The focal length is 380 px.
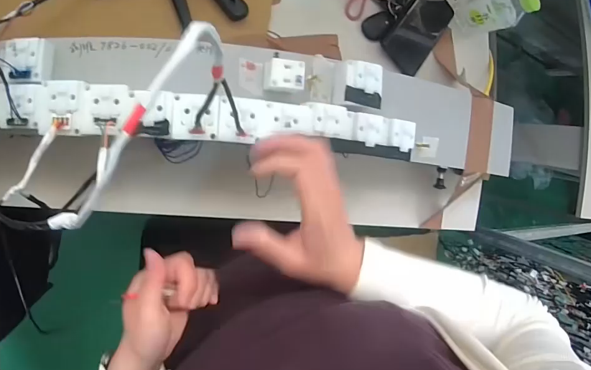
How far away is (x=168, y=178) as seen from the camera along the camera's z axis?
45.0 cm

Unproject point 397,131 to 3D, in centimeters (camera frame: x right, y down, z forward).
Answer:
(11.6, -6.0, 41.9)

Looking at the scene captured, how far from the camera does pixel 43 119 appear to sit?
308 millimetres

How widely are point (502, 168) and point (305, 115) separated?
360mm

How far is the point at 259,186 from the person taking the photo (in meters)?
0.478

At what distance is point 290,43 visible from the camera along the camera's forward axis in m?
0.503

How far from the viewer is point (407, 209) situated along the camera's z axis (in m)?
0.580

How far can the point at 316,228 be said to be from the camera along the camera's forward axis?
1.001 ft

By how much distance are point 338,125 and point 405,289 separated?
18.1 centimetres

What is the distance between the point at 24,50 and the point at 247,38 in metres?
0.276

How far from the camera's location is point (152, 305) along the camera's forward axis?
0.949 feet

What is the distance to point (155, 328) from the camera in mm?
290

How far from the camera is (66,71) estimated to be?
0.346 m

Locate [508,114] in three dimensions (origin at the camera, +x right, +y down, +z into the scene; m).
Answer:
(0.350, -0.117, 0.543)

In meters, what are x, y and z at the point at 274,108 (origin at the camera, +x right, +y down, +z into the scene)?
(-0.020, -0.078, 0.387)
